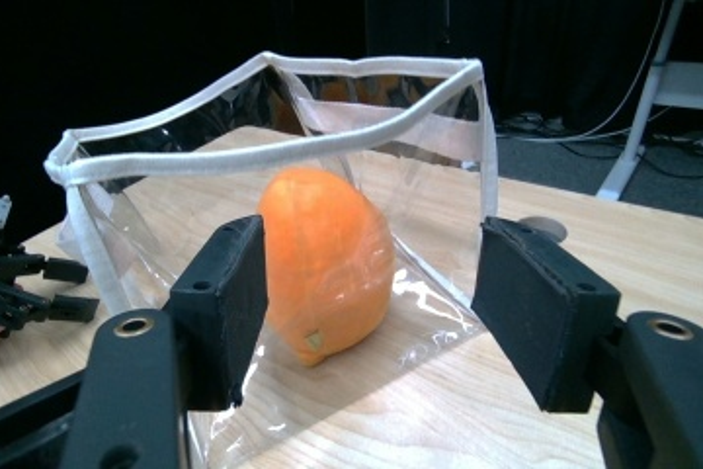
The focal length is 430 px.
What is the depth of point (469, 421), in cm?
28.4
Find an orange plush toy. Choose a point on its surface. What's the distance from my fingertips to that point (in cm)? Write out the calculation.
Where the fingertips would meet: at (370, 259), depth ≈ 11.2 cm
Orange plush toy: at (330, 251), depth ≈ 28.0 cm
Forward = object depth - fingertip depth = 28.0 - 11.2 = 16.8 cm
Right of the fingertips ≈ -1.3 cm
Down from the fingertips ≈ 0.5 cm
Straight-line distance = √(forward² + right² + down²) = √(16.8² + (-1.3)² + 0.5²) = 16.9 cm
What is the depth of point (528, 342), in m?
0.084
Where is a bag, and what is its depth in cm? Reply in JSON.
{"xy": [313, 122], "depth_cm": 35.4}
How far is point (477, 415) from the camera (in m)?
0.286
